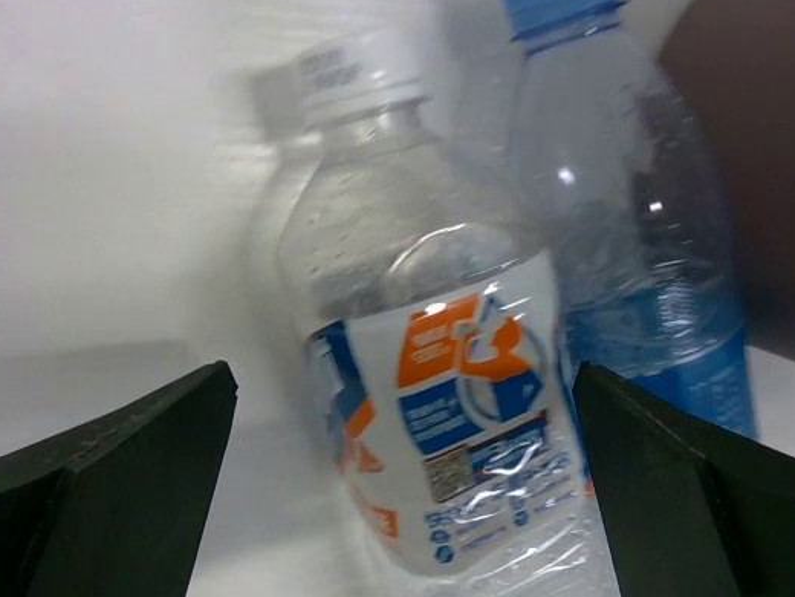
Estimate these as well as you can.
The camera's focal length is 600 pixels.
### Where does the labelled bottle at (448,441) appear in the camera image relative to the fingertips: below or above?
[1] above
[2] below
[2]

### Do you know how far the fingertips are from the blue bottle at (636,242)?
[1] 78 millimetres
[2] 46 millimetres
[1]

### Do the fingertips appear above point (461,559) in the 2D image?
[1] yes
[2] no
[1]

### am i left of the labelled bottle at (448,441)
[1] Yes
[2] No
[1]

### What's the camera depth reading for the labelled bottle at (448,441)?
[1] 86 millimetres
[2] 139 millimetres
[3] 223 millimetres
[2]

